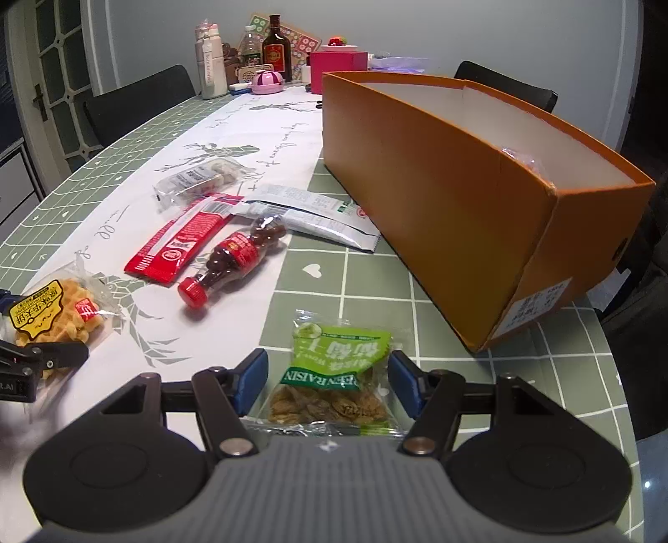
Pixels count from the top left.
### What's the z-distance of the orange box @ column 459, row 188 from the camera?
Close to 15.7 cm.

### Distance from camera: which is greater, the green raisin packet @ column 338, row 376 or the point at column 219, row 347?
I think the point at column 219, row 347.

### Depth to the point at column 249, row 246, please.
It's about 22.0 cm away.

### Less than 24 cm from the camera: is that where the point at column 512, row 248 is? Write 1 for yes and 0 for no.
1

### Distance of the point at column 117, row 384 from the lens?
About 16.4 cm from the camera.

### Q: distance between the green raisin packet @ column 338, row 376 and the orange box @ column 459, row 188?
11.7 cm or so.

